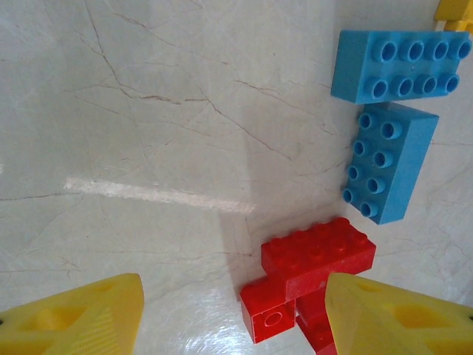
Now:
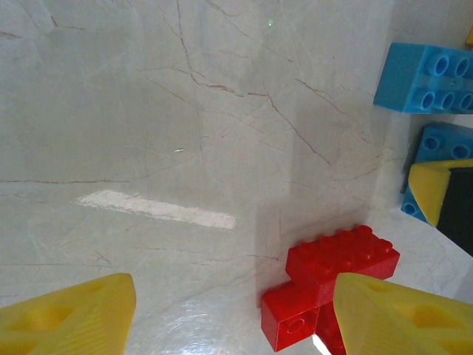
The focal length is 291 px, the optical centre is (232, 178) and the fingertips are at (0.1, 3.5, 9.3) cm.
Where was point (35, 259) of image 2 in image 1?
[5, 267]
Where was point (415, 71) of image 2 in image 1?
[362, 60]
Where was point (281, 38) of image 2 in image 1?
[210, 42]
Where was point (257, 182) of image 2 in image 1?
[213, 183]
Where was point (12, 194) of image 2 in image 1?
out of view
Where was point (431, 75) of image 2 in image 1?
[381, 63]
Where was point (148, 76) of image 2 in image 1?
[78, 95]
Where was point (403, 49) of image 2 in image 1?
[351, 37]
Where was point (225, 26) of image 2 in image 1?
[147, 38]
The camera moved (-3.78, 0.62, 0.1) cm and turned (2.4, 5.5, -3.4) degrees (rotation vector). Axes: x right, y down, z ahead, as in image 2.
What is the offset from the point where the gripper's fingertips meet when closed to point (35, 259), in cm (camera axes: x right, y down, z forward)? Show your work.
Match in image 1: (5, 267)
Lens distortion: small
Without the rotation = (5, 267) rotated by (-2.4, -5.5, 3.4) degrees = (-53, 273)
Shift in x = -53 − 35 = -88 px
Pixels from centre = -53 − 232 = -285 px
Depth = (focal length × move right − pixels from centre × move ahead) / shift = (291 × (-3.78) − (-285) × 0.1) / (-88) = (-1099.98 − (-28.5)) / (-88) = -1071.48 / (-88) = 12.2 cm
Right of the camera = (x − centre x) × depth / focal length = (35 − 232) × 12.2 / 291 = -8.3 cm
Down from the camera = (y − centre y) × depth / focal length = (259 − 178) × 12.2 / 291 = 3.4 cm
From the fingertips = (right, down, depth) − fingertips = (-8.3, 3.4, 12.2) − (0.1, 3.5, 9.3) = (-8.4, -0.1, 2.9) cm
Between the fingers? no
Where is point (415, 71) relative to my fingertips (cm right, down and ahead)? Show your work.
Match in image 1: (362, 60)
Lens distortion: small
Without the rotation = (362, 60) rotated by (-2.4, -5.5, 3.4) degrees = (334, 85)
Shift in x = 334 − 415 = -81 px
Pixels from centre = 334 − 232 = 102 px
Depth = (focal length × move right − pixels from centre × move ahead) / shift = (291 × (-3.78) − 102 × 0.1) / (-81) = (-1099.98 − 10.2) / (-81) = -1110.18 / (-81) = 13.7 cm
Right of the camera = (x − centre x) × depth / focal length = (415 − 232) × 13.7 / 291 = 8.6 cm
Down from the camera = (y − centre y) × depth / focal length = (71 − 178) × 13.7 / 291 = -5.0 cm
From the fingertips = (right, down, depth) − fingertips = (8.6, -5.0, 13.7) − (0.1, 3.5, 9.3) = (8.5, -8.5, 4.4) cm
Between the fingers? no
